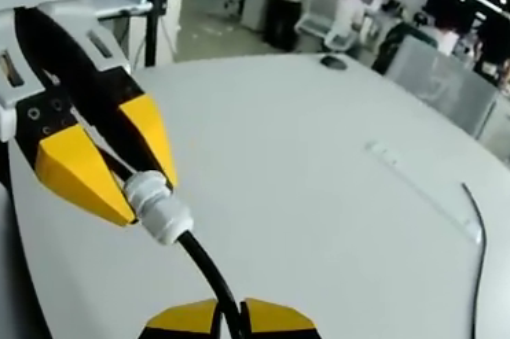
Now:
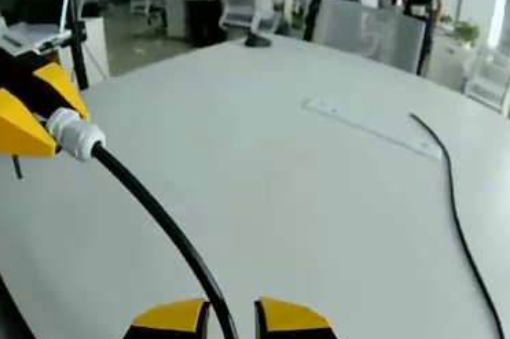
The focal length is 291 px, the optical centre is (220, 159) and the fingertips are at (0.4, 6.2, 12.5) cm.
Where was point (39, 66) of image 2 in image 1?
[128, 97]
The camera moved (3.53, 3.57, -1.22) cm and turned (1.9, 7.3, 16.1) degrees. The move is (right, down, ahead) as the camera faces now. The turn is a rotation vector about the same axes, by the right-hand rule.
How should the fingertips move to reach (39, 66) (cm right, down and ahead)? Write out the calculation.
Same point in image 1: (128, 97)
Lens distortion: too large to triangulate
Depth ≈ 14.3 cm
Right of the camera ≈ -10.9 cm
Down from the camera ≈ -5.6 cm
Offset = (right, down, depth) - fingertips = (-10.9, -5.6, 14.3) - (0.4, 6.2, 12.5) = (-11.3, -11.8, 1.8) cm
Would closing now pinch that exact spot? no
